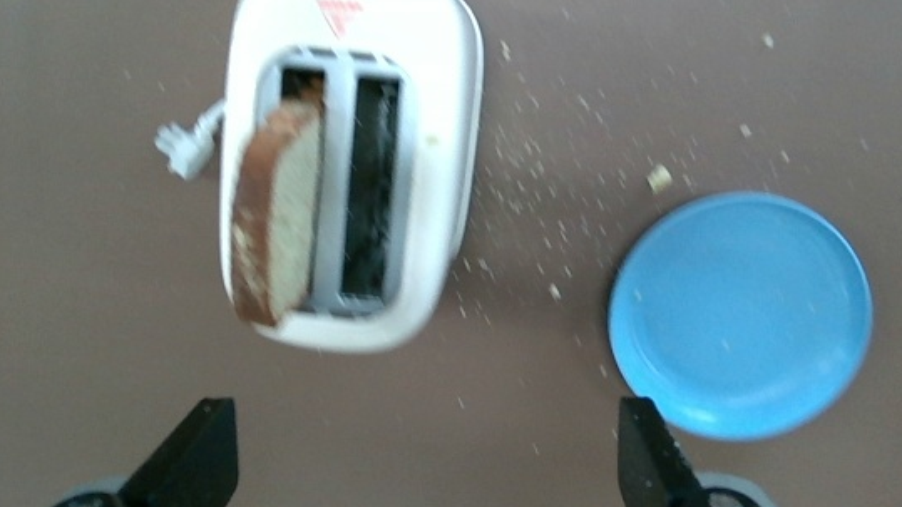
Toward which side of the frame must the blue plate at (x=742, y=300) be moved to get to the bottom bread slice at (x=276, y=191)? Choose left or right.
(a) left
(b) right
(a) left
Which is true of the bottom bread slice at (x=276, y=191) compared with the blue plate at (x=742, y=300): it is farther from the camera, or it is closer to the camera?
(a) farther
(b) closer
(b) closer
From the blue plate at (x=742, y=300), is the bottom bread slice at (x=276, y=191) down or up in the frame?
(a) down
(b) up
(b) up
